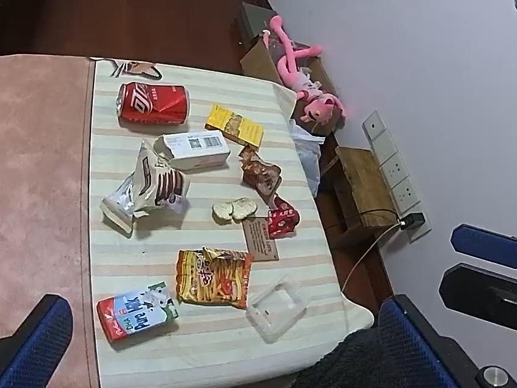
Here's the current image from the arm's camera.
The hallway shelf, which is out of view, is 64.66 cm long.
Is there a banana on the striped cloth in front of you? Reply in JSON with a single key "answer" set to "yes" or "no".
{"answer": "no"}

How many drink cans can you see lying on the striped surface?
Just one can.

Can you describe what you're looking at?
Snack packets, a drink can, small boxes and a clear plastic container are spread out on a striped surface, with a pink plush toy and wall sockets off to the side.

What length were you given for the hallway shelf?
The hallway shelf is 64.66 cm long.

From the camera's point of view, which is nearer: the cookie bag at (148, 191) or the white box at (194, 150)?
cookie bag

